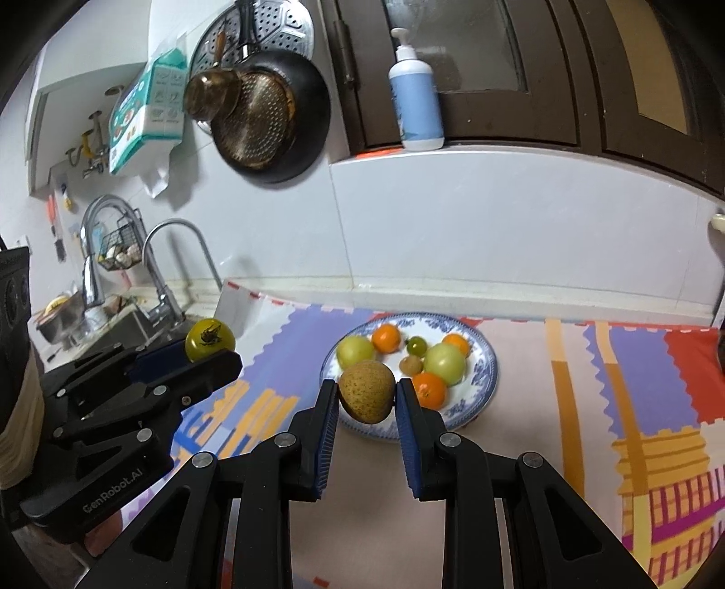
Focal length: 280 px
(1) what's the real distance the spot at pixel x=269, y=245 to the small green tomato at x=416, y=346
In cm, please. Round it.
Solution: About 32 cm, straight-line.
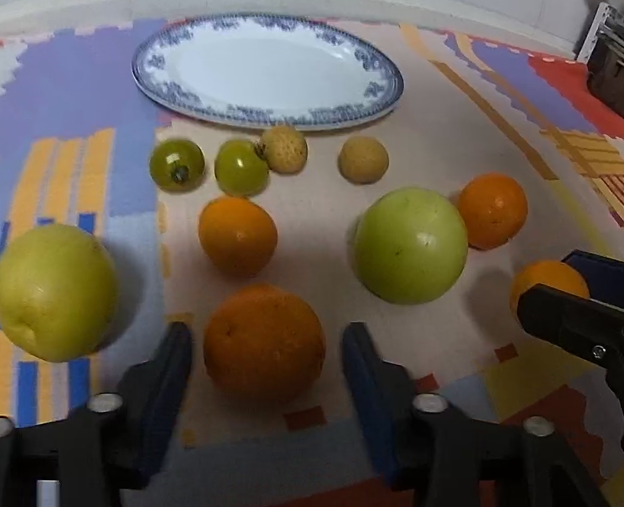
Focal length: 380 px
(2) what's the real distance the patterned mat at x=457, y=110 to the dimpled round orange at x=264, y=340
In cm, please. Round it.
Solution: About 28 cm, straight-line.
